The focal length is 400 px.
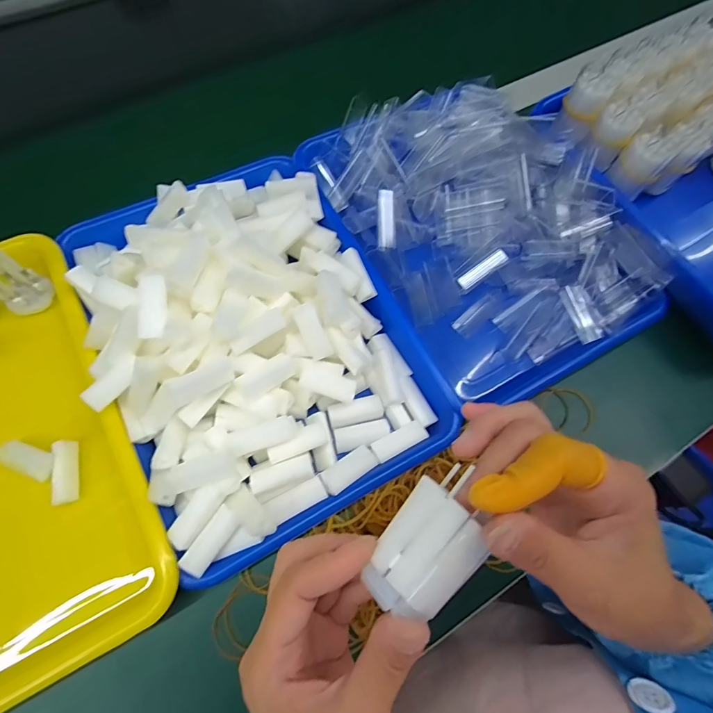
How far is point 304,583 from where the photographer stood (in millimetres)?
179

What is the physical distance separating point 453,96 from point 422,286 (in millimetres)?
214

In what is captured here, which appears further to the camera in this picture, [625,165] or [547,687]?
[625,165]

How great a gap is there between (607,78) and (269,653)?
1.781 ft

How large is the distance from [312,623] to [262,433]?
128 millimetres

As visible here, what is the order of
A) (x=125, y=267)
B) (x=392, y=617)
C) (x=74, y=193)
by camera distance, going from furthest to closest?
(x=74, y=193)
(x=125, y=267)
(x=392, y=617)

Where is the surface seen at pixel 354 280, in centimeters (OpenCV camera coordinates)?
(-0.1, -6.5, 34.0)

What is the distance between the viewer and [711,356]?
38.7cm

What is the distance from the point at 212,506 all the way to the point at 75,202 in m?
1.532

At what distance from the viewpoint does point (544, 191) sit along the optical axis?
1.305 ft

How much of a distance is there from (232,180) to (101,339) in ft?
0.647

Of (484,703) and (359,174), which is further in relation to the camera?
(359,174)

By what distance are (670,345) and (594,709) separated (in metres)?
0.340

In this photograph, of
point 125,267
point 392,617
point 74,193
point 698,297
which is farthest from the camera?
point 74,193

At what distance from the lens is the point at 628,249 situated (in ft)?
1.219

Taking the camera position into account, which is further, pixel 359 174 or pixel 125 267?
pixel 359 174

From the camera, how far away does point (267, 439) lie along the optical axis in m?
0.294

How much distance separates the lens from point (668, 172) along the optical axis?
38.5 cm

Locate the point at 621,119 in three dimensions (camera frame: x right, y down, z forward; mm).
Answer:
(250, -224, 377)

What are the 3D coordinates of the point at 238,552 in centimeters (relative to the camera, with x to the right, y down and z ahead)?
(-8.2, 13.7, 28.0)

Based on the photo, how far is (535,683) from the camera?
0.792 ft

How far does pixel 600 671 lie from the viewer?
0.753ft

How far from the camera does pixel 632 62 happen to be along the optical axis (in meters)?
0.405
